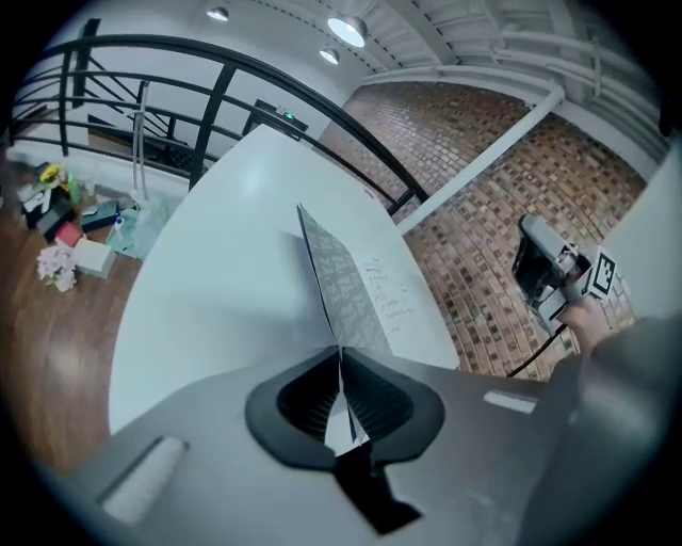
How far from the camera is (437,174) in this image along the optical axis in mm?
1180

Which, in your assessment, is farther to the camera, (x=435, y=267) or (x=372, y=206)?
(x=435, y=267)

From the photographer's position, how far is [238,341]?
116 millimetres

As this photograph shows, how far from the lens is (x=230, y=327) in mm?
118

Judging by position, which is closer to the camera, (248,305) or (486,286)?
(248,305)

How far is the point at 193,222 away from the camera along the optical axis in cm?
13.8

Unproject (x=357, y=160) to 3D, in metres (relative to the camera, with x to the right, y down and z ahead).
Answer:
(0.262, -1.759, 2.270)

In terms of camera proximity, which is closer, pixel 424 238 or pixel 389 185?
pixel 424 238

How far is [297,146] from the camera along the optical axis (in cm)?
49.1

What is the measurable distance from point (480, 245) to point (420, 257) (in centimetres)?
44.2

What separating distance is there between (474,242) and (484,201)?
12.59 inches

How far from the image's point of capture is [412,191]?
3.690 feet

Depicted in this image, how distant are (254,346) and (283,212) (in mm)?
202

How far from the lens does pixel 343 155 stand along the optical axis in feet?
8.926

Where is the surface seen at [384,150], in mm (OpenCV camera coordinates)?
(266, -743, 846)

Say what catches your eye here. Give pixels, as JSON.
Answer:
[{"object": "grey patterned cover", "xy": [340, 280]}]

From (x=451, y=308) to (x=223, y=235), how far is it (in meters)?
1.191

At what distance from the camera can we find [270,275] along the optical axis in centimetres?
17.2
